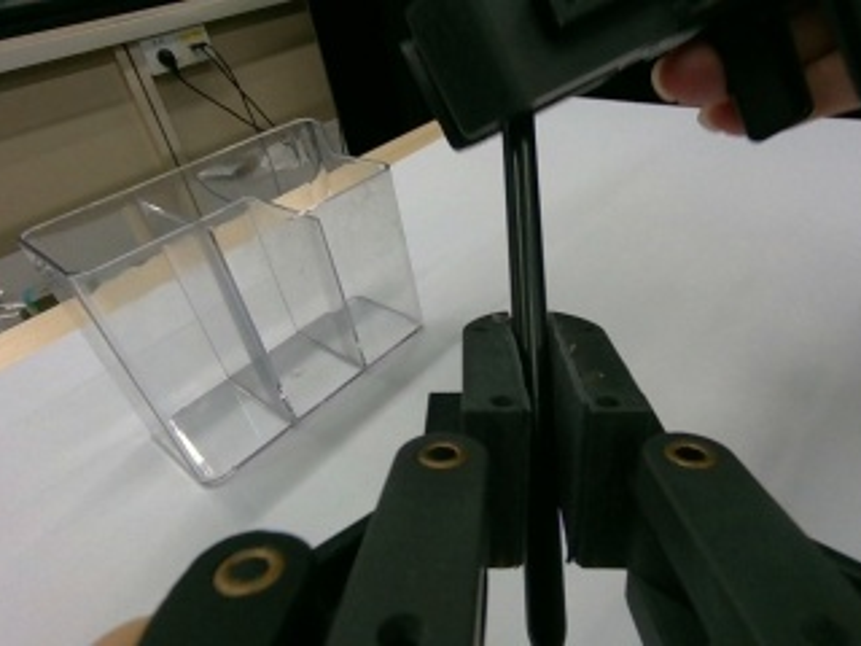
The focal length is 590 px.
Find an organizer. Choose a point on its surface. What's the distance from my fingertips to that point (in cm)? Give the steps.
Where the fingertips would meet: at (531, 361), depth: about 11.4 cm
Organizer: at (232, 273), depth: about 20.8 cm
Forward = object depth - fingertip depth = 20.8 - 11.4 = 9.4 cm
Right of the fingertips: about -9.8 cm
Down from the fingertips: about -2.5 cm
Total distance = sqrt(forward^2 + right^2 + down^2) = sqrt(9.4^2 + (-9.8)^2 + (-2.5)^2) = 13.8 cm
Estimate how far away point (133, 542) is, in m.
0.215
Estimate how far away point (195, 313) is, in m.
0.203
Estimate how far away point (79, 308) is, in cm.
18.7
